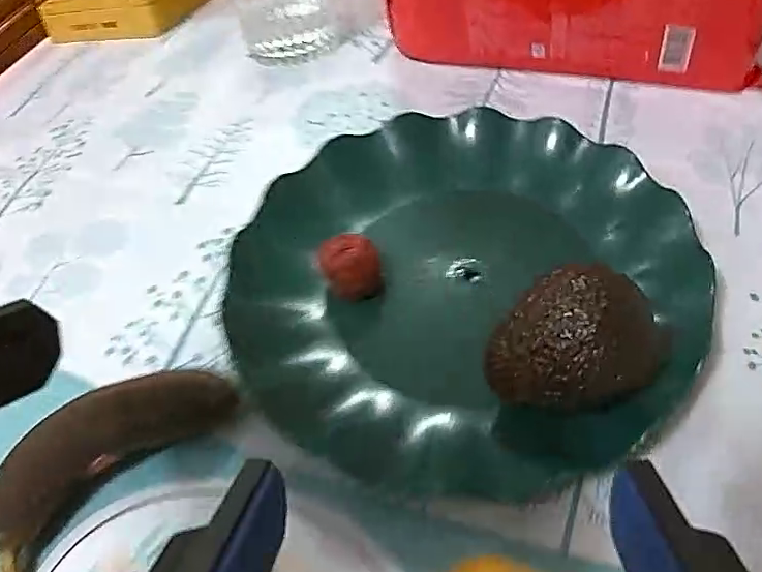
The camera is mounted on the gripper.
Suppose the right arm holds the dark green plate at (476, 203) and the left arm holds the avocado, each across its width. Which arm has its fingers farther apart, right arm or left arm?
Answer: right arm
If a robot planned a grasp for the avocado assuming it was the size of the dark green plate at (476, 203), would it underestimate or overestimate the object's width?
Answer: overestimate
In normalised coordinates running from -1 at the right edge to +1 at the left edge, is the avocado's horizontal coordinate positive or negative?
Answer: negative
